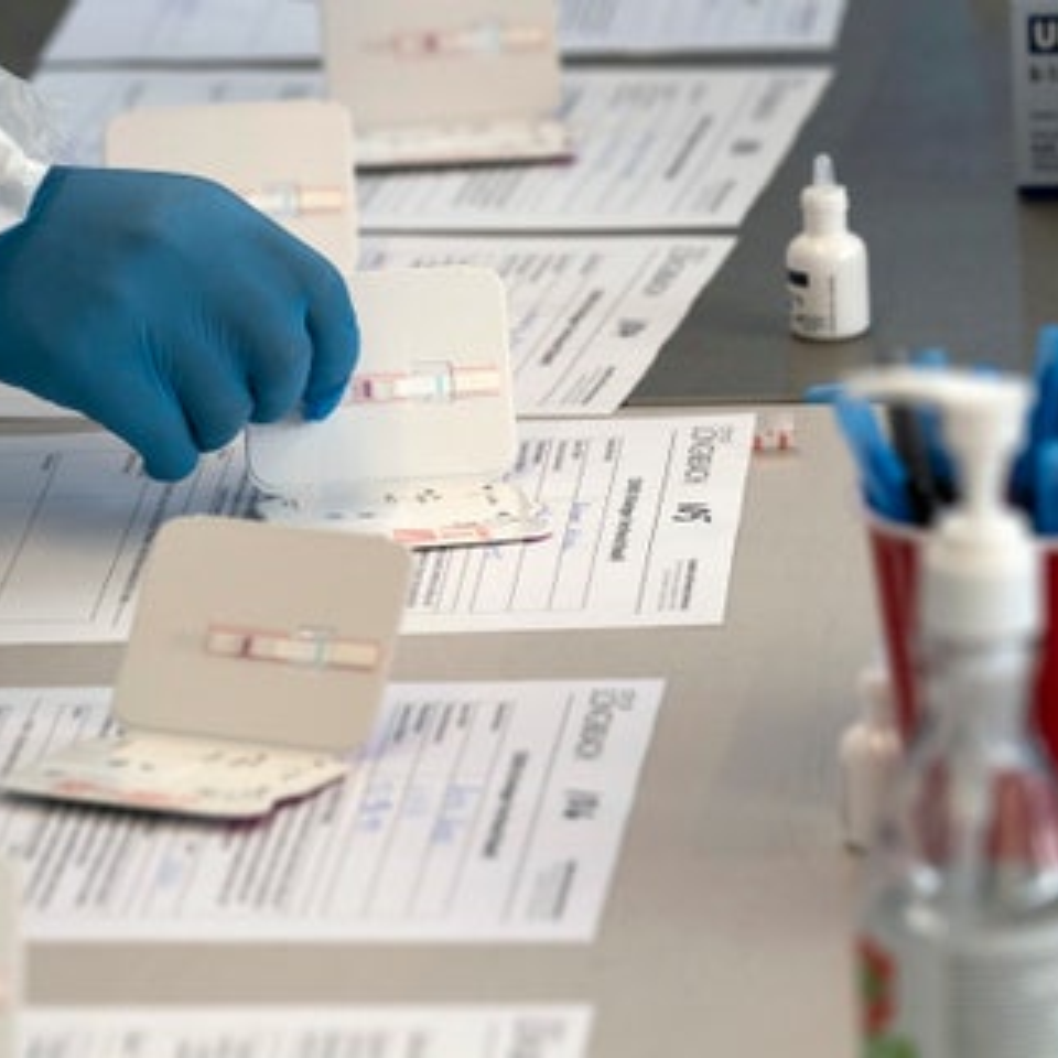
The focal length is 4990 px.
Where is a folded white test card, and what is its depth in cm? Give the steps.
Location: (239, 672)
Edge pixels: (84, 801), (395, 543)
Span in the image = √((395 - 84)² + (801 - 543)²) = 404 px
True span ≈ 11.0 cm
Depth = focal length · true span / span in the image = 4990 · 11.0 / 404 = 135.9 cm
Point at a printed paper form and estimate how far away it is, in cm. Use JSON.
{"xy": [87, 871], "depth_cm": 131.3}
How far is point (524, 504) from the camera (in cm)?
154.2
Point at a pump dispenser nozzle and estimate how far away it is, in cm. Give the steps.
Location: (983, 510)
Edge pixels: (943, 368), (996, 636)
Span in the image = √((996 - 943)² + (636 - 368)²) = 273 px
True span ≈ 5.7 cm
Depth = focal length · true span / span in the image = 4990 · 5.7 / 273 = 104.2 cm
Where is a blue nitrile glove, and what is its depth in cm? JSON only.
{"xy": [153, 312], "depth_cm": 154.9}
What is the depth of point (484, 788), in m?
1.339
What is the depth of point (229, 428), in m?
1.546
